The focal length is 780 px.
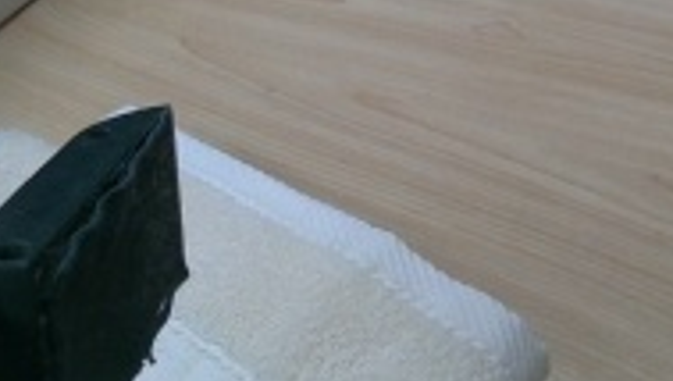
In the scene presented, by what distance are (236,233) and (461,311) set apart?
2.52 inches

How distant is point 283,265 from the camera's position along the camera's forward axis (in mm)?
206

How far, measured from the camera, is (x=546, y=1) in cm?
32.4

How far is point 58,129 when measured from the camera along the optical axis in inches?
12.55

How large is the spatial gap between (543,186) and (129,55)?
190 millimetres

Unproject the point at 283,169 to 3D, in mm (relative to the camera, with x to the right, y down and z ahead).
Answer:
(-19, -8, 287)

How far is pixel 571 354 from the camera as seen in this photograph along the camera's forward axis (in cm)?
22.5

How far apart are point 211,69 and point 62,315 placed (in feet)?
0.88

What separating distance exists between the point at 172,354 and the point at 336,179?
0.326 ft

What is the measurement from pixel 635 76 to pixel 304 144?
0.426ft

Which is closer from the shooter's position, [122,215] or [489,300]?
[122,215]

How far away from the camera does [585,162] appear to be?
26.7 cm

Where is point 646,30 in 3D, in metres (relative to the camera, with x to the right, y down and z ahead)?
(0.127, -0.065, 0.304)

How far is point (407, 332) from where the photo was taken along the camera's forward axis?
0.19 m

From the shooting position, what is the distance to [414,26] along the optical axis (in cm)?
32.7

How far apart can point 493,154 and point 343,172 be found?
0.05 metres

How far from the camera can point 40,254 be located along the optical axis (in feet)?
0.22

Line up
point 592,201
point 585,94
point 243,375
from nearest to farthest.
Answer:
1. point 243,375
2. point 592,201
3. point 585,94

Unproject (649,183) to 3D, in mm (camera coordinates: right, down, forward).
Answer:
(106, -2, 257)

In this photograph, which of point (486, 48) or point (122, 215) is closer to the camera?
point (122, 215)

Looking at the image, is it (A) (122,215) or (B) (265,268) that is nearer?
(A) (122,215)

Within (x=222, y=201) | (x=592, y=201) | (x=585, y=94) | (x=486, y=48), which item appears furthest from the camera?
(x=486, y=48)

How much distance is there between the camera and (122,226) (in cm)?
8.1
